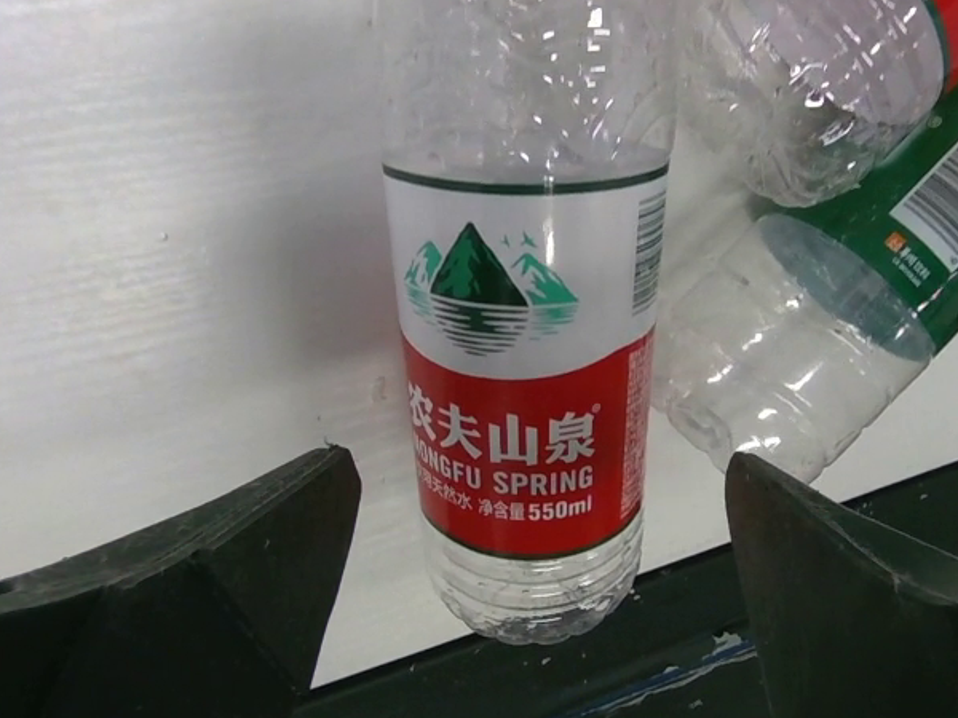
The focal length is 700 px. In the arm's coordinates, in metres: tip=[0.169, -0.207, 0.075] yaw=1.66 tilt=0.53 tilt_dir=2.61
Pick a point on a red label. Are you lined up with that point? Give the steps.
Red label: pixel (529, 445)
Spot straight below the gripper: (528, 444)
Offset right in the image ≈ 0.000 m
Offset up in the image ≈ -0.001 m
Image right, in the arm's axes = (cos(yaw), sin(yaw)) = (cos(1.66), sin(1.66)) = (-0.089, 0.996)
Image up, in the arm's axes = (-sin(yaw), cos(yaw)) = (-0.996, -0.089)
Move = offset right × image right + offset up × image up = 0.000 × (-0.089, 0.996) + (-0.001) × (-0.996, -0.089) = (0.001, 0.000) m
New position = tip + move = (0.169, -0.207) + (0.001, 0.000) = (0.170, -0.207) m
Length of the move = √(0.001² + 0.000²) = 0.001 m
Lined up (within 0.02 m)? 0.001 < 0.02, so yes
